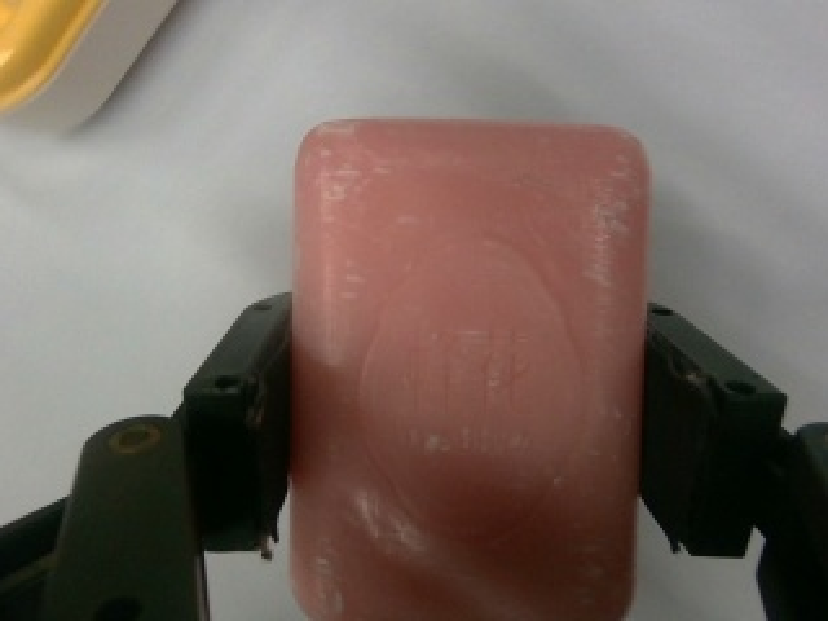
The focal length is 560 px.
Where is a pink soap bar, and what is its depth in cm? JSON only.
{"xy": [469, 376], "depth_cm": 6.8}
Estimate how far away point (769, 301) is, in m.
0.13
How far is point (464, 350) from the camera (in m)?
0.07
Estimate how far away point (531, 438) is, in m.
0.07
